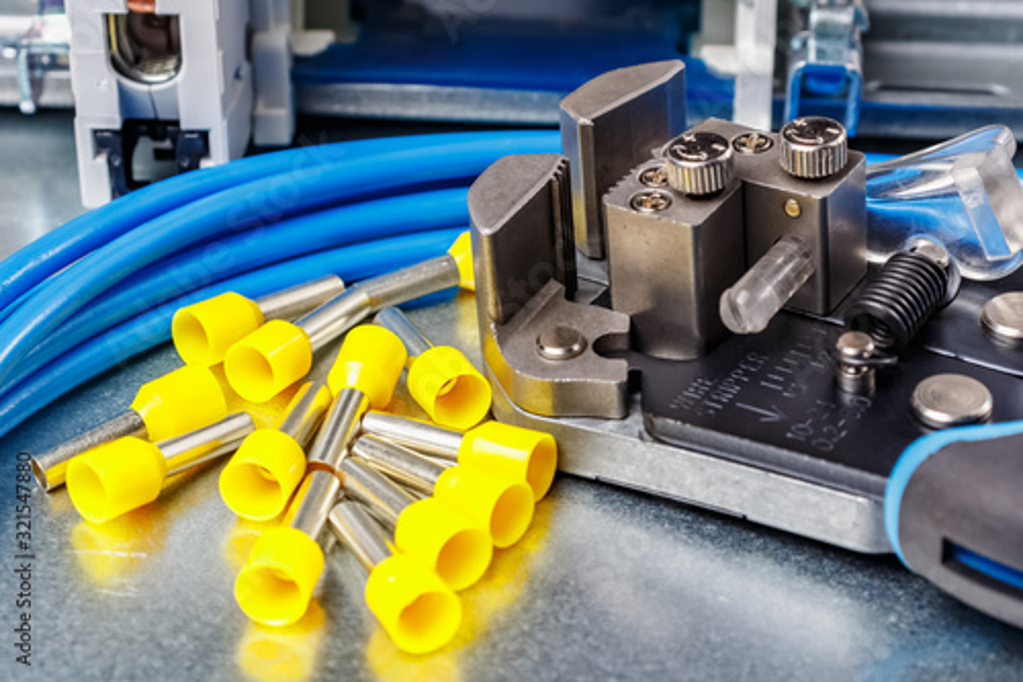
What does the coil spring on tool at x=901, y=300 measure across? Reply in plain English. The physical width of the coil spring on tool at x=901, y=300 comes out to 0.8cm.
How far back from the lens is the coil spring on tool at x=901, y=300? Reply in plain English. The photo places the coil spring on tool at x=901, y=300 at a depth of 25.9cm.
